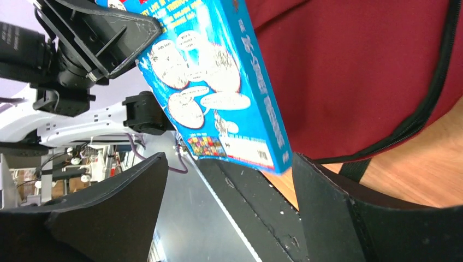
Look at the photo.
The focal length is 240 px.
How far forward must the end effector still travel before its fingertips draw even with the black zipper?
about 1.8 inches
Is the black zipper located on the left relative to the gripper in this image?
no
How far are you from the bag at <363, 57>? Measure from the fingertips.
about 6.2 inches
